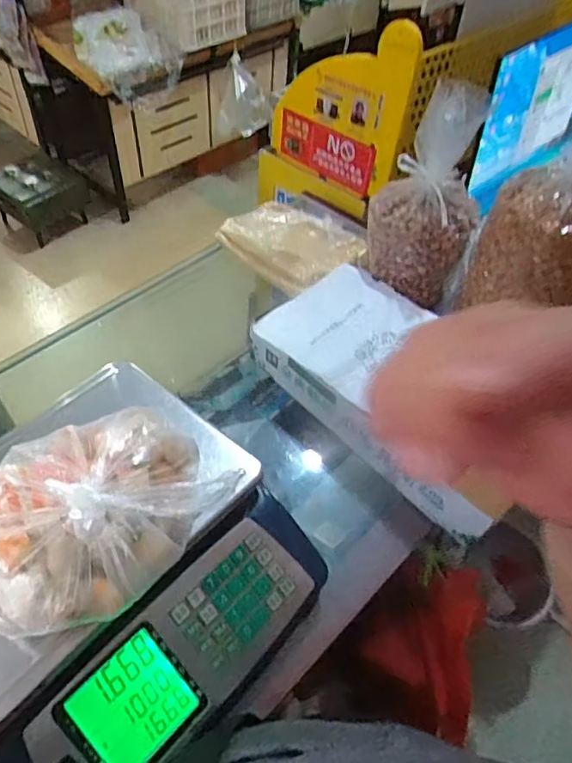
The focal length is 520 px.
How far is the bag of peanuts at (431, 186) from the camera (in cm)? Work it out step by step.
Endpoints: (483, 88), (389, 286)
Physical span ≈ 30.9 cm
Span in the image = √((483 − 389)² + (286 − 88)²) = 219 px
Depth = focal length × physical span / span in the image = 520 × 30.9 / 219 = 73.4 cm
